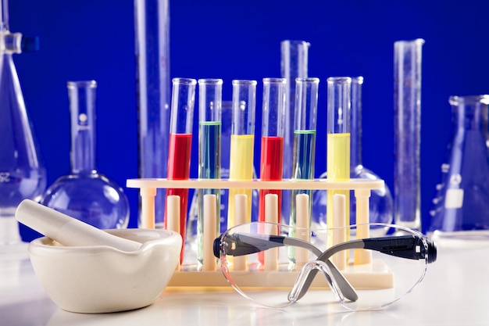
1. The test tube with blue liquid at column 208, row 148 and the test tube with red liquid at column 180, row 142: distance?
about 2.2 cm
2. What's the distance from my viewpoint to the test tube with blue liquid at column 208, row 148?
about 86.7 cm
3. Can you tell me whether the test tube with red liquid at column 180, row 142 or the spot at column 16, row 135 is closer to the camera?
the test tube with red liquid at column 180, row 142
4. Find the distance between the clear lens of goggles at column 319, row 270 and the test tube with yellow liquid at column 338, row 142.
about 11.2 cm
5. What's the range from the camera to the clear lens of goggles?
about 81.5 cm
